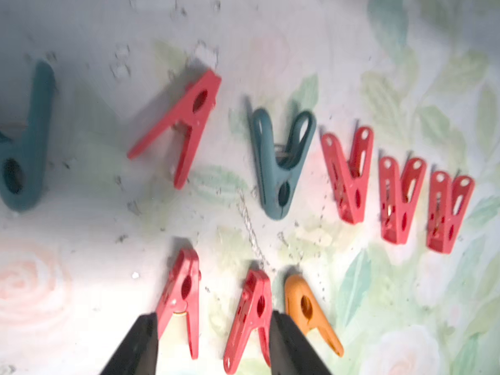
Query: In the approach direction, what's the distance between the fingertips and the orange clothespin @ (x=312, y=310)?
1) 5 cm 2) 19 cm 3) 10 cm
Result: 1)
Query: Lateral offset direction of the orange clothespin @ (x=312, y=310) relative to the TCP: left or right?
1) left 2) right
Result: 2)
